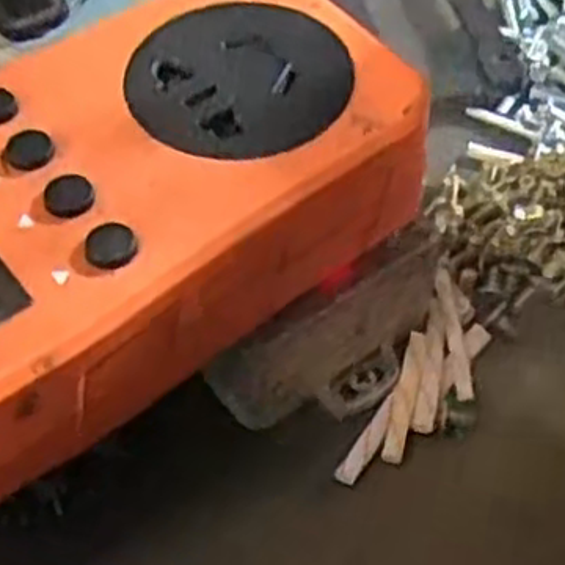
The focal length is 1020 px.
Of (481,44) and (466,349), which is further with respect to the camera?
(481,44)

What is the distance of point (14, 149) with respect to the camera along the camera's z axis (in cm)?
17.9

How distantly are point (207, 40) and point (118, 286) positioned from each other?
0.060 metres

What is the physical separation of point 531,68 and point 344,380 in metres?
0.115

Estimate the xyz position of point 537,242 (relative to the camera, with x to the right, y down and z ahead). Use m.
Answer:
(0.061, -0.010, 0.244)

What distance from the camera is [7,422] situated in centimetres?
15.7

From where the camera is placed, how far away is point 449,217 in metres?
0.250

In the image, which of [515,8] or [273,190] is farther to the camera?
[515,8]

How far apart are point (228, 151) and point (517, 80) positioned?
0.429ft

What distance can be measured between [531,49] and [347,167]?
13.8cm

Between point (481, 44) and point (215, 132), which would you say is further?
point (481, 44)

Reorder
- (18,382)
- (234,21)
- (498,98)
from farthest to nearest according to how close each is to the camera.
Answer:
1. (498,98)
2. (234,21)
3. (18,382)

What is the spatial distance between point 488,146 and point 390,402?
87mm

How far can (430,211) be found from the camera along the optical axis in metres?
0.253

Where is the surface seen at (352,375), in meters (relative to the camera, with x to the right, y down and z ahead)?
(0.015, 0.020, 0.223)

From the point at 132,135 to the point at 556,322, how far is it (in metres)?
0.111

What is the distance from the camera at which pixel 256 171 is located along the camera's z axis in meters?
0.176

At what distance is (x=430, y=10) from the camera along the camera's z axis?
1.008 feet

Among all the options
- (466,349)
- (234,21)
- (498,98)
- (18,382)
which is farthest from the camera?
(498,98)

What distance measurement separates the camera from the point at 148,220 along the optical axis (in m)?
0.170

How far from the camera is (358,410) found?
0.220 m

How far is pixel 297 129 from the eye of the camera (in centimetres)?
18.2

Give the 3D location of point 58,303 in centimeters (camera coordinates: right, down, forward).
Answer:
(-3.5, 0.3, 16.0)
